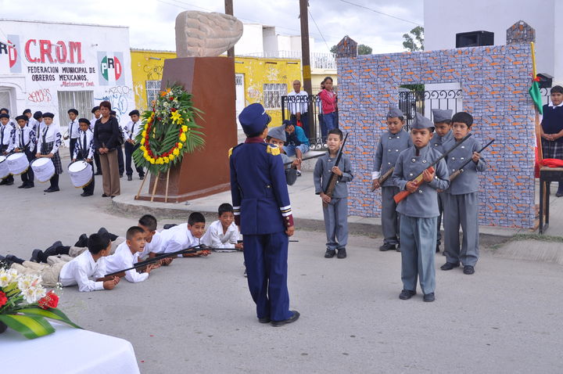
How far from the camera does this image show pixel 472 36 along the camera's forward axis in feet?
34.4

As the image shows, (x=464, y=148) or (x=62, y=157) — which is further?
(x=62, y=157)

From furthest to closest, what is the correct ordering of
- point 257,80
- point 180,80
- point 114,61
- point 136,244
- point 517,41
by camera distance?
point 257,80, point 114,61, point 180,80, point 517,41, point 136,244

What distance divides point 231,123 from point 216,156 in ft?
2.51

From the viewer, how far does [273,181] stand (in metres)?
5.77

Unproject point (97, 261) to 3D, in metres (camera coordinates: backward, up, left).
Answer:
(-7.15, -0.81, 1.99)

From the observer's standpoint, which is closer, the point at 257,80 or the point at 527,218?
the point at 527,218

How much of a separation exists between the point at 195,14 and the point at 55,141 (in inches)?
191

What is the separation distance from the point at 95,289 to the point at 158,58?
23768 millimetres

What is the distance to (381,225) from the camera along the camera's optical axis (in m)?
8.93

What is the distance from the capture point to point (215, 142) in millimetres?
12977

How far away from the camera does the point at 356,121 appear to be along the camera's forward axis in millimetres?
10070

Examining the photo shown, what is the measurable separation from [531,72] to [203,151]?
6.30 m

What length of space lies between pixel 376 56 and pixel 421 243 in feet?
14.3

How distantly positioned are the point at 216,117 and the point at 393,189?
5.44 m

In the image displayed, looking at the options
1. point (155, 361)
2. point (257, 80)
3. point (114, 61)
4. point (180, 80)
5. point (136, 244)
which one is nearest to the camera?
point (155, 361)

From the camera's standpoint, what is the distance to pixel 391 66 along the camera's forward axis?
9.75 m

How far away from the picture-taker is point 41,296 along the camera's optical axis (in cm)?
402

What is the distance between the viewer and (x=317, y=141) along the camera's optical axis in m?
18.3

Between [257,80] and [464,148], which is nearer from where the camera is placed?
[464,148]

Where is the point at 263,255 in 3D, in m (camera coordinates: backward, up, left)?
(-5.90, -0.61, 0.16)

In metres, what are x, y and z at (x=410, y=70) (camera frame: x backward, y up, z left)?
(-9.59, 1.69, -1.88)

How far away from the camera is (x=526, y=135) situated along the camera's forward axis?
8.74m
